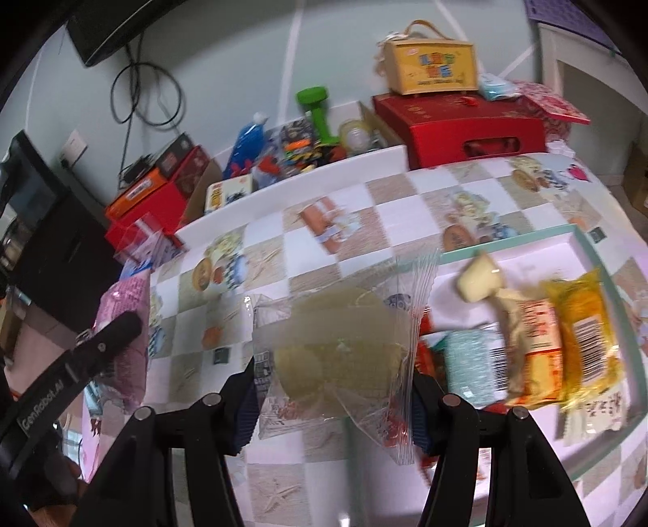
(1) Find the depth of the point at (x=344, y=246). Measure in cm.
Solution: 28.4
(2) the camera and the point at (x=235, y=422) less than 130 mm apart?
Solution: Yes.
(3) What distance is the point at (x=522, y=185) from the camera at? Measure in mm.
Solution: 249
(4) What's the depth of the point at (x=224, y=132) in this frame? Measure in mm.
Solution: 513
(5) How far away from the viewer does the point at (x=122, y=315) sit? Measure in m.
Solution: 0.119
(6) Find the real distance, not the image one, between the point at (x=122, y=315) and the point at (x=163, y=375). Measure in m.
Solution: 0.202
